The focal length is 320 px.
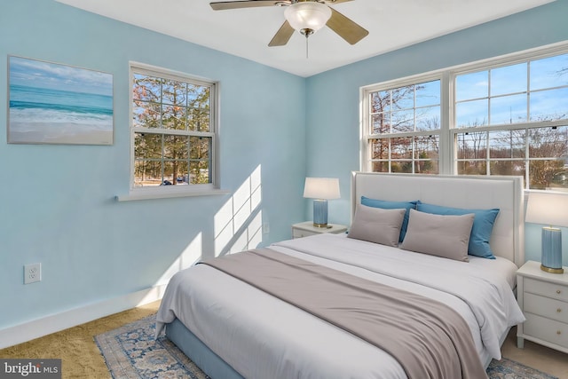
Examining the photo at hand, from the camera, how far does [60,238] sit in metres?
2.53

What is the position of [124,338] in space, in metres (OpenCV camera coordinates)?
(-1.19, 1.11, 2.36)

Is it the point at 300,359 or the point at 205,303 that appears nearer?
the point at 300,359

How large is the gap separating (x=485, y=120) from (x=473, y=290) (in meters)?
1.86

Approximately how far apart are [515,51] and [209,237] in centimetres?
337

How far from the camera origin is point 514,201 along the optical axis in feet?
8.30

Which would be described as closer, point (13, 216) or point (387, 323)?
point (387, 323)

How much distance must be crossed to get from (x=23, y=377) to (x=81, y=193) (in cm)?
133

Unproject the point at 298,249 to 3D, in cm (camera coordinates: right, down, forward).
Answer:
(12, 51, 269)

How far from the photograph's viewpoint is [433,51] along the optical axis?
10.4 ft

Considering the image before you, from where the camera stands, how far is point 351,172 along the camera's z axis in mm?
3752

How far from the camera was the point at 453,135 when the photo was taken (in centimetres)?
317

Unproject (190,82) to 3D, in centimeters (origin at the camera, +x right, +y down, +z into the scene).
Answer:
(-100, -115, 337)

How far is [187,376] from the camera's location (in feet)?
6.31

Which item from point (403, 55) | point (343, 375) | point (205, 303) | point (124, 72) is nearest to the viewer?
point (343, 375)

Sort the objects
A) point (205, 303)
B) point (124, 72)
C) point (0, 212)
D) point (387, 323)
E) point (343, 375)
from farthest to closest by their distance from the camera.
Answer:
point (124, 72), point (0, 212), point (205, 303), point (387, 323), point (343, 375)

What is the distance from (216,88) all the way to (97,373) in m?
2.81

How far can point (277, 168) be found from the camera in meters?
4.18

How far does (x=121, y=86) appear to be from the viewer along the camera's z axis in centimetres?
280

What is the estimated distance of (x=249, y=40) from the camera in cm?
317

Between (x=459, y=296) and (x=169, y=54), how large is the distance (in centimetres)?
314

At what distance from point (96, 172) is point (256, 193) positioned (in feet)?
5.90

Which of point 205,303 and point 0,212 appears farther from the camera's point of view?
point 0,212
